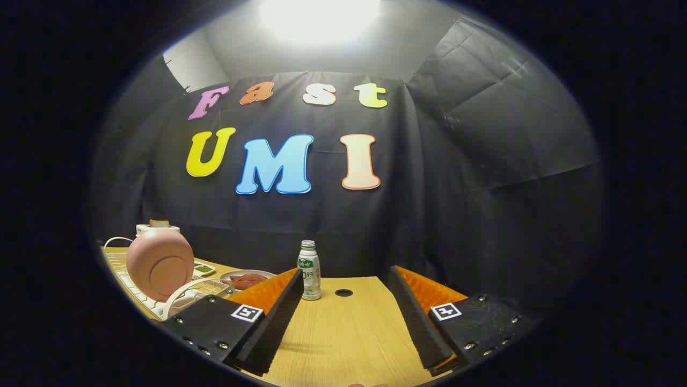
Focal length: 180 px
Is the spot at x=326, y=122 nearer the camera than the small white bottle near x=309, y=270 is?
no

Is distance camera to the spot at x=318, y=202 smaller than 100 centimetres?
yes

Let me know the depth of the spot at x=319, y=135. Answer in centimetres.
That's 76.5 centimetres.

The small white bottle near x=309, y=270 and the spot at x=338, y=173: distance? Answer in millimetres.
Estimated: 470 millimetres.

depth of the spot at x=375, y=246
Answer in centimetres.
Estimated at 68.6 centimetres.

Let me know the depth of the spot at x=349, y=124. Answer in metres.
It's about 0.799 metres away.

